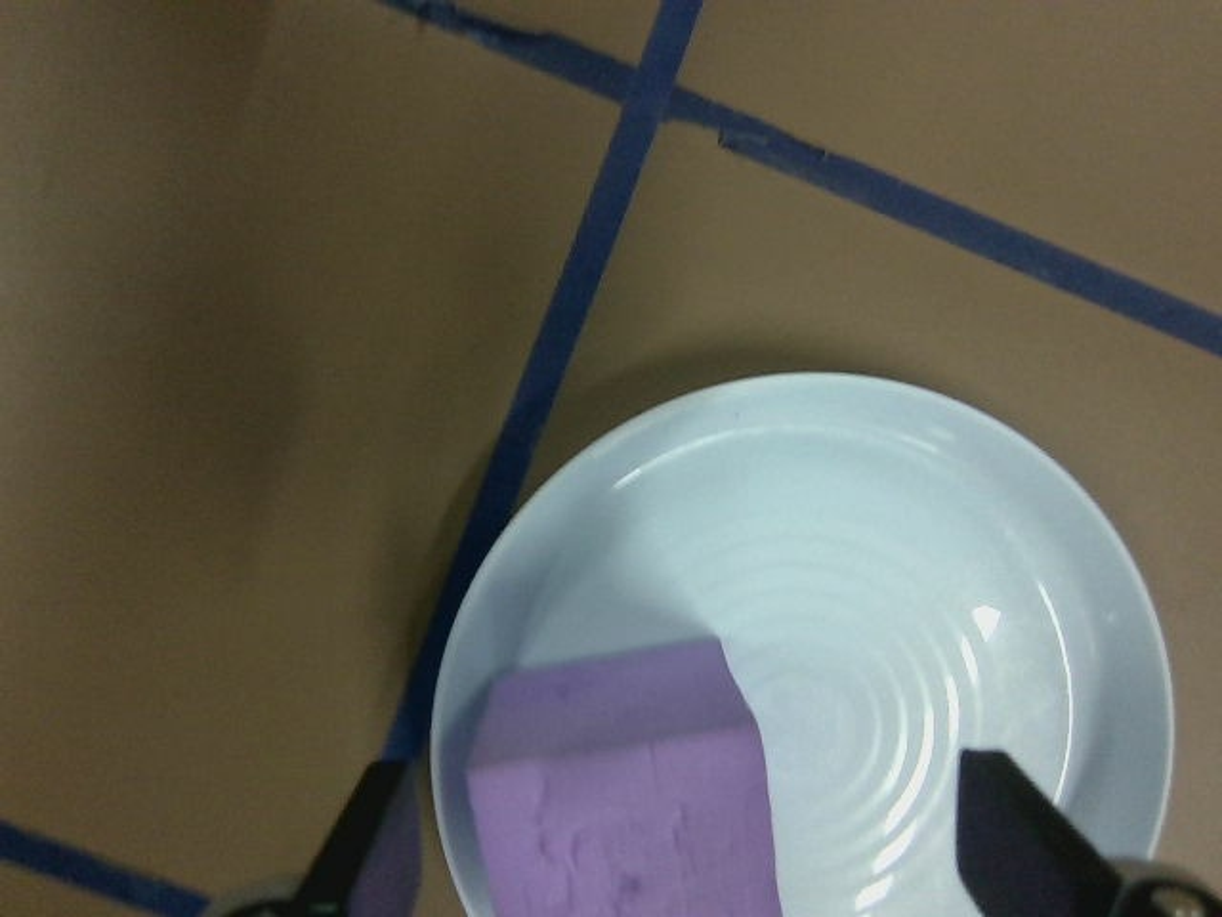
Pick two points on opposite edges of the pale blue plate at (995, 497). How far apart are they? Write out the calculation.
Real span ≈ 19.0 cm
Edges: (449, 645), (1163, 645)
Span in the image = 1163 - 449 = 714 px
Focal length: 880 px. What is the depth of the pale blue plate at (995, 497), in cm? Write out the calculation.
Distance from the camera = focal length * real span / span in the image = 880 * 19.0 / 714 = 23.4 cm
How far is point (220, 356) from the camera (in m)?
0.233
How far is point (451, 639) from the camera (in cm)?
22.5
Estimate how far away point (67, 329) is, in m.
0.231
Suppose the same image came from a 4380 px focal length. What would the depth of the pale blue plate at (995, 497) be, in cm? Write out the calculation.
Distance from the camera = focal length * real span / span in the image = 4380 * 19.0 / 714 = 116.6 cm
